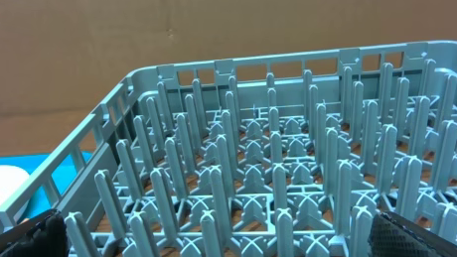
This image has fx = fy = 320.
lens-to-grey dish rack at (302, 171) distance:
37.3 cm
the grey dish rack at (302, 171) left or right of hand:
right
